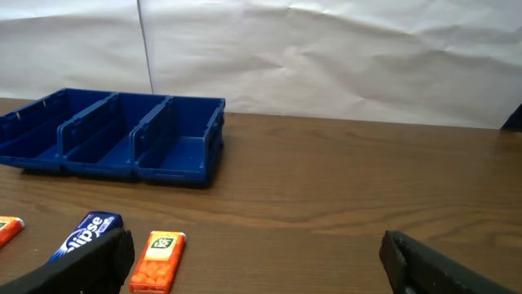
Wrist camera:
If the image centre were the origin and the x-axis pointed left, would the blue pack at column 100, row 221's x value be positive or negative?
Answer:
positive
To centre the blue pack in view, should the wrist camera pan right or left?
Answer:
left
